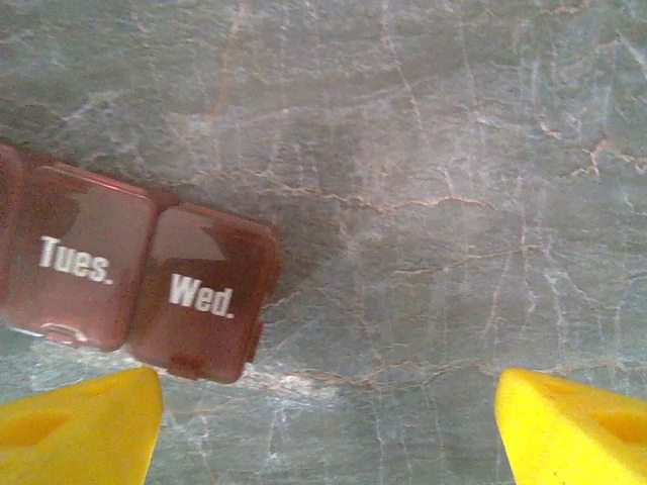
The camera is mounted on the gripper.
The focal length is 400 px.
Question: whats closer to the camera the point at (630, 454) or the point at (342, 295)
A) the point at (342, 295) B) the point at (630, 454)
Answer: B

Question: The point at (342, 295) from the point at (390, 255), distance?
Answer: 0.7 inches

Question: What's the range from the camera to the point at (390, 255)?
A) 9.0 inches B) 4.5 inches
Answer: B

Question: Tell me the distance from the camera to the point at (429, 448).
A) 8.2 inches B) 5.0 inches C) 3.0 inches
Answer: B

